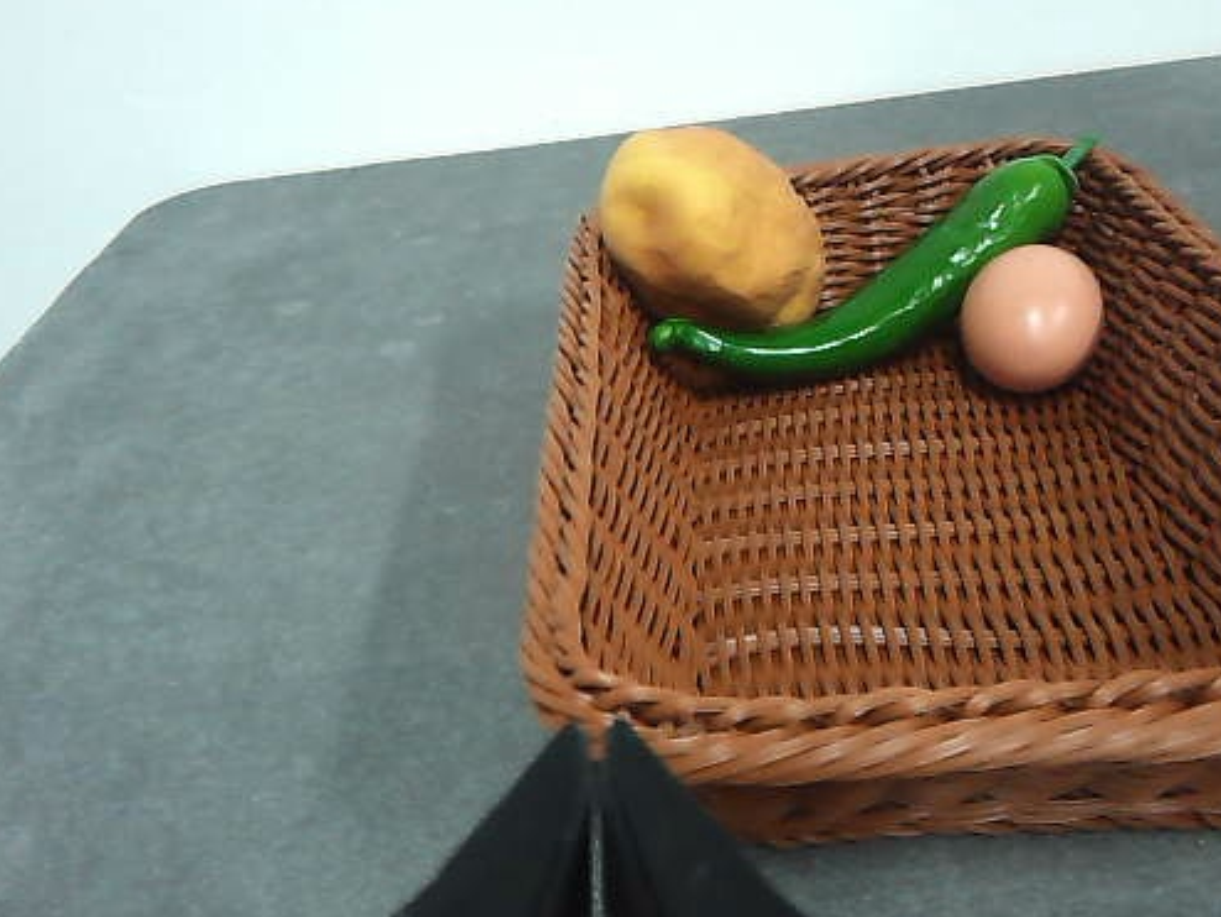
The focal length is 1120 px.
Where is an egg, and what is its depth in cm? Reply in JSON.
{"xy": [1034, 317], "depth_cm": 34.7}
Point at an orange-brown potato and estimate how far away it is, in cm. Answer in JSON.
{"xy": [710, 228], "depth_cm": 35.2}
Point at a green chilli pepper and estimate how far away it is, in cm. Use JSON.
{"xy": [891, 285], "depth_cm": 38.7}
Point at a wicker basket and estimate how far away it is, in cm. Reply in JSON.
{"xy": [900, 720], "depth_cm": 19.5}
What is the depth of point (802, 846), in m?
0.25
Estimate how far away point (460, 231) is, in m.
0.60
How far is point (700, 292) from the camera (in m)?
0.36
